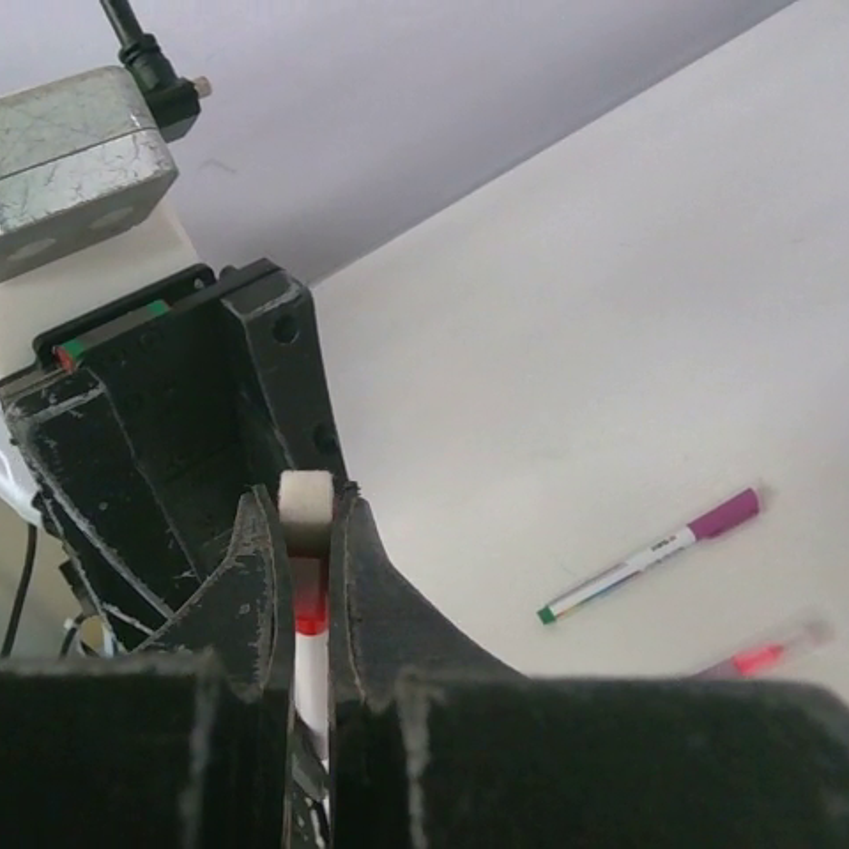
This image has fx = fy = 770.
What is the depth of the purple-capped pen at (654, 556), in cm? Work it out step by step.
Physical size ~ 14.0 cm
Endpoints: (542, 620), (758, 498)
Size in pixels = sqrt((758 - 542)**2 + (620 - 498)**2) = 248 px
Depth = focal length * physical size / size in pixels = 770 * 14.0 / 248 = 43.5 cm
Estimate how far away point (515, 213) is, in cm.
67.0
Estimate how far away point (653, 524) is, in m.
0.455
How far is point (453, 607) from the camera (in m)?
0.481
